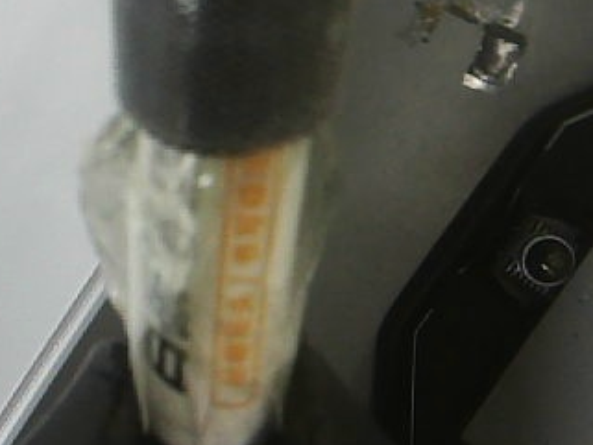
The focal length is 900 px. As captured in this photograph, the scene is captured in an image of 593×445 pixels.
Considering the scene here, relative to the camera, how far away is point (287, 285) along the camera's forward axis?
8.4 cm

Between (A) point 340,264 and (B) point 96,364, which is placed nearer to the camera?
(B) point 96,364

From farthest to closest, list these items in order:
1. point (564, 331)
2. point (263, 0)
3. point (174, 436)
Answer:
point (564, 331), point (174, 436), point (263, 0)

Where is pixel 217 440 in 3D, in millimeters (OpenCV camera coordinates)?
(-8, 23, 96)

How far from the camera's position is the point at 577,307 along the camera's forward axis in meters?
0.848

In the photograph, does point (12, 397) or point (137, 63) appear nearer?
point (137, 63)

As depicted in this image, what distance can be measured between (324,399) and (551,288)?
32.59 inches

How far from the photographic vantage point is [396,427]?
3.280ft

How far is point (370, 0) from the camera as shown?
3.506ft

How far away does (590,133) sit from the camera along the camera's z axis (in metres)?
0.963

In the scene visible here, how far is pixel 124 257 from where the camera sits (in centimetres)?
8.6

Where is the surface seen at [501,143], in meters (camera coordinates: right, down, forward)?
(0.236, -0.092, 1.077)

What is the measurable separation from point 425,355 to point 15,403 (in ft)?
2.096

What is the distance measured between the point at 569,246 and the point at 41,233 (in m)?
0.649

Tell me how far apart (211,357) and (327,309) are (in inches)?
39.34

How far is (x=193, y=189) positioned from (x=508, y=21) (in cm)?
105.4

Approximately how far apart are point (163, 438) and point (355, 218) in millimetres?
983

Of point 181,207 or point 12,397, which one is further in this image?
point 12,397

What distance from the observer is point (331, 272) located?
1.081 metres

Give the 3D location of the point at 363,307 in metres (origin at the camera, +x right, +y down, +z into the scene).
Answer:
(0.078, 0.100, 1.083)

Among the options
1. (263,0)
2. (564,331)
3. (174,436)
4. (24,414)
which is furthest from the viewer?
(564,331)

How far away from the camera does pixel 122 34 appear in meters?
0.071

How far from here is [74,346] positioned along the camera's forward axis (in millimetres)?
408
